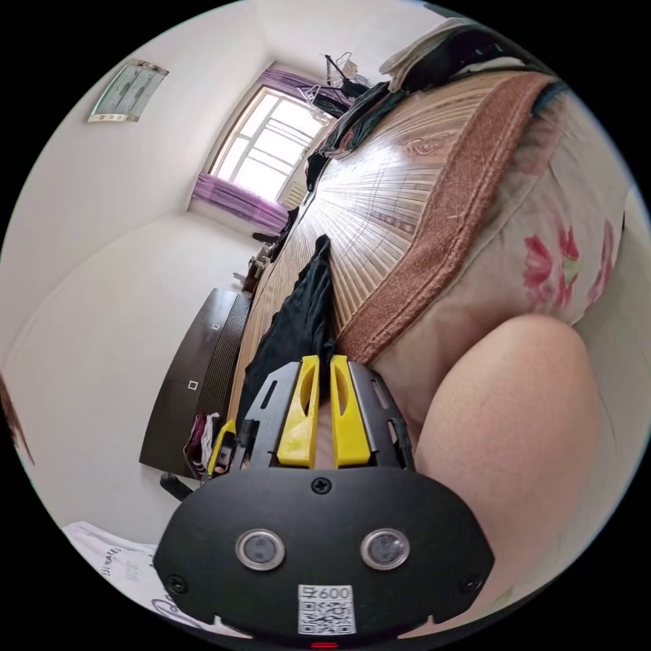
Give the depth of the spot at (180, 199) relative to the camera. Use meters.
3.82 meters
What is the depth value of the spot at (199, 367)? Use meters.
2.34 meters
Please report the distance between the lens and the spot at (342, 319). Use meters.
0.41 meters
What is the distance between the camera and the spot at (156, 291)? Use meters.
2.67 meters
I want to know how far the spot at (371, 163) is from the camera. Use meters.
0.47 meters
